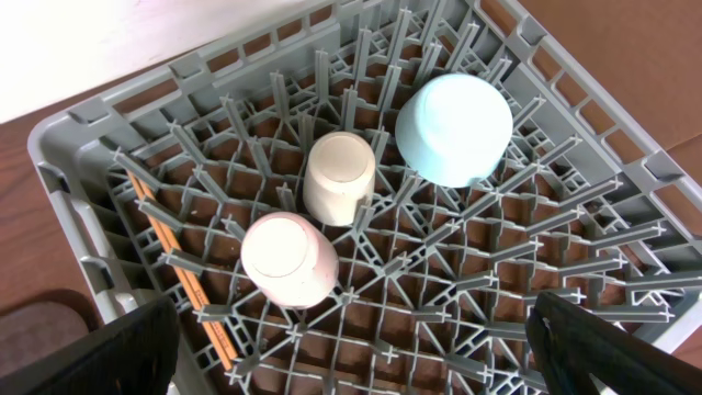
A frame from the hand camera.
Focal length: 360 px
Identify whether the pink cup at <289, 254> is left or right of the gripper in the image.
1) right
2) left
-> 2
Which of the grey rack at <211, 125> and the white cup at <340, 173> sits nearer to my fingertips?
1) the grey rack
2) the white cup
-> 2
If we only count the gripper's forward direction, how far is the pink cup at <289, 254> from the fingertips?
1) 14.0 centimetres
2) 6.7 centimetres
3) 9.7 centimetres
-> 1
What's the range from the camera to the light-blue bowl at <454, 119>?
1) 152.8 centimetres
2) 71.7 centimetres
3) 325.6 centimetres
4) 33.7 centimetres
-> 4
Test item: indicate whether the light-blue bowl is located left or right of the gripper.
1) left
2) right
-> 2
